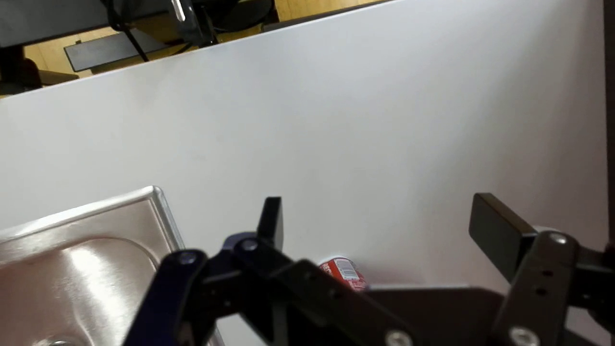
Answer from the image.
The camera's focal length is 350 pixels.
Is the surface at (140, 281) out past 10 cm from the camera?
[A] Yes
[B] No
A
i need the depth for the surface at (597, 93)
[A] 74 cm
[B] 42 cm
B
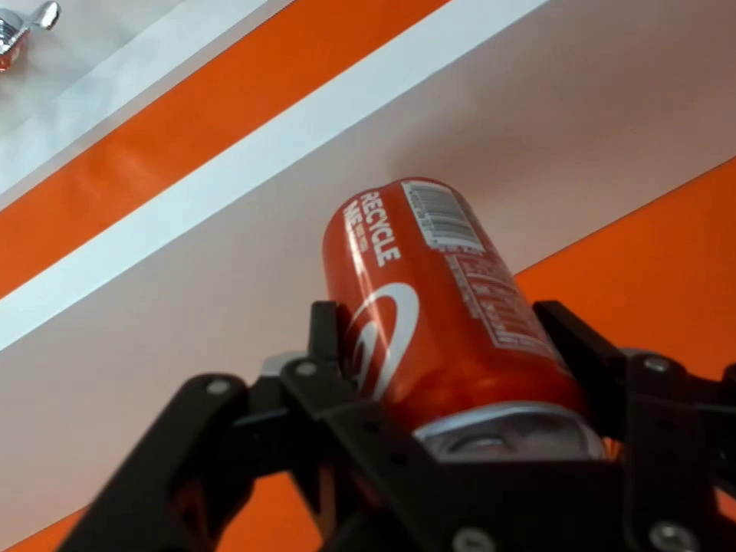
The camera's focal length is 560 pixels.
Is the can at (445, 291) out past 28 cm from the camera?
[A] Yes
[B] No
B
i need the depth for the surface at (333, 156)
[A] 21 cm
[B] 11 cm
A
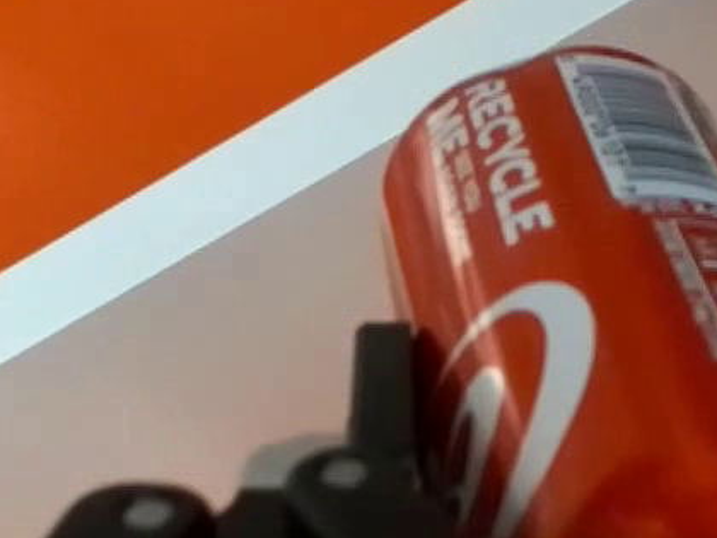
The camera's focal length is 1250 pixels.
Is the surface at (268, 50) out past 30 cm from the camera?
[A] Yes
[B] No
A
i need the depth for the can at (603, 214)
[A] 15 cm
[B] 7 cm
A
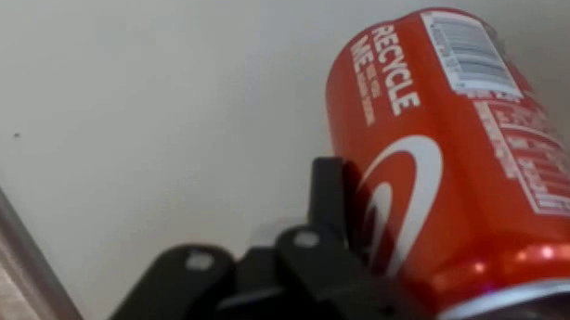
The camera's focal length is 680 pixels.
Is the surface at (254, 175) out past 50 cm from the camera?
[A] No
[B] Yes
A
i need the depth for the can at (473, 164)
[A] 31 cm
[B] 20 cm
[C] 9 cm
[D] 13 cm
D
